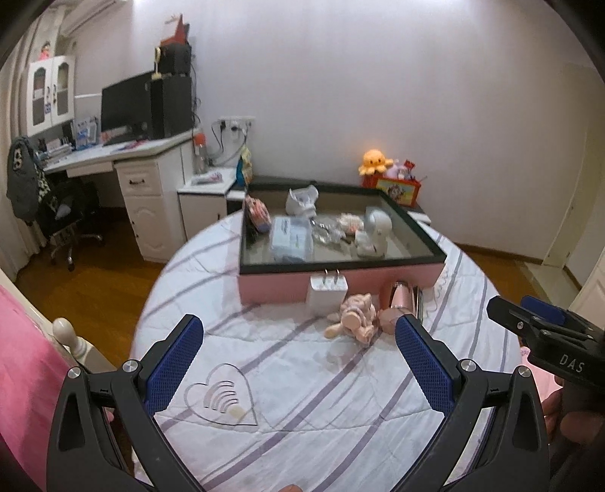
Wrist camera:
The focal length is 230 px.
Prompt: Would the horizontal pixel coordinate of the centre be larger than that of the rose-gold tin @ x=397, y=302?
Response: No.

Prompt: Going sideways from the left border of the picture to the white plug charger, would the path cross the monitor's horizontal position?
Response: Yes.

Prompt: If the photo is rotated 90 degrees clockwise, which ends up farther right: the monitor or the white plug charger?
Response: The monitor.

Prompt: Is the claim 'the rose-gold tin @ x=397, y=302 is not on the left side of the photo' correct?
Response: Yes.

Prompt: Seen through the front of a slide of this image, which side holds the monitor, right or left?
Response: Left.

